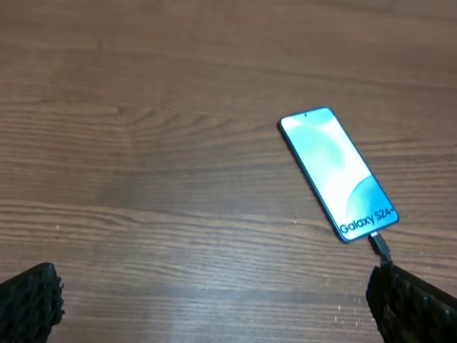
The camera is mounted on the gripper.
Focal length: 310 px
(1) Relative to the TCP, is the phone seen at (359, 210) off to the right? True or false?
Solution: true
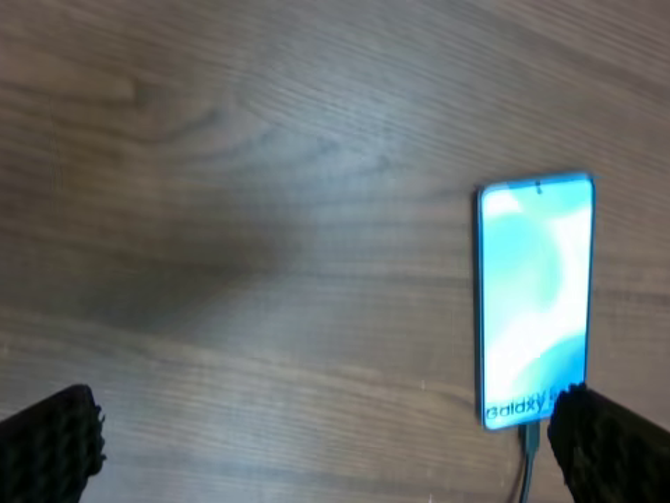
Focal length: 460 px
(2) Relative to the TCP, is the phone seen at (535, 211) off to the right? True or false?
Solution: true
